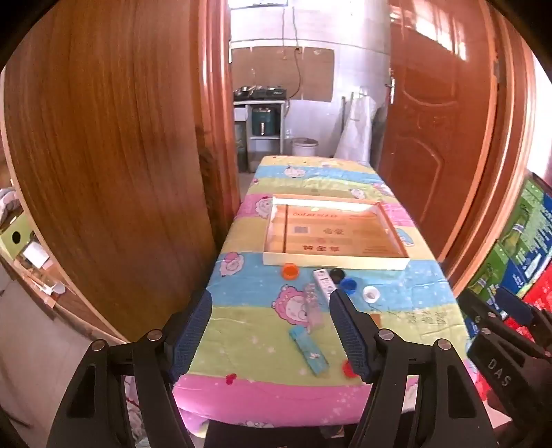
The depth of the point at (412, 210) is 92.7 centimeters.
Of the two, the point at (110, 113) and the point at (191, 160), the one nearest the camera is the point at (110, 113).
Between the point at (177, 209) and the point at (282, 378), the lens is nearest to the point at (282, 378).
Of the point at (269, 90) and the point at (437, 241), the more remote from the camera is the point at (269, 90).
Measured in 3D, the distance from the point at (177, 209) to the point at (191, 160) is 9.1 centimeters.
